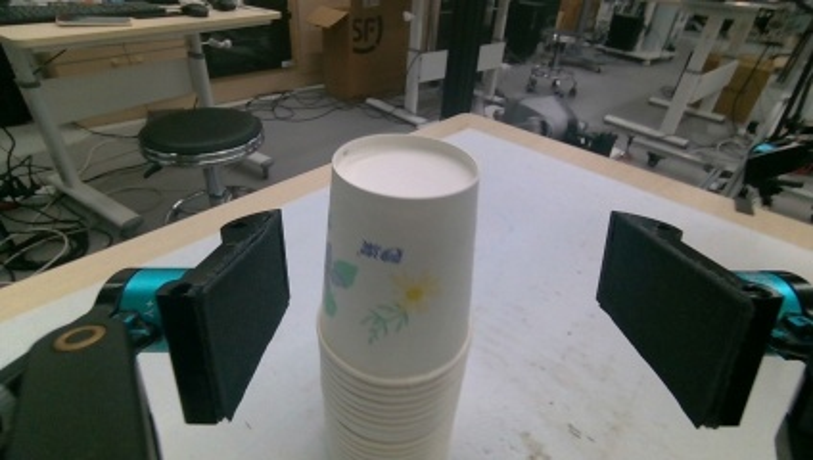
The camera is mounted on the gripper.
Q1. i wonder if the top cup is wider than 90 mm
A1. No.

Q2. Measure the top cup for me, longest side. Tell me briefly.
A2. Maybe 97 mm.

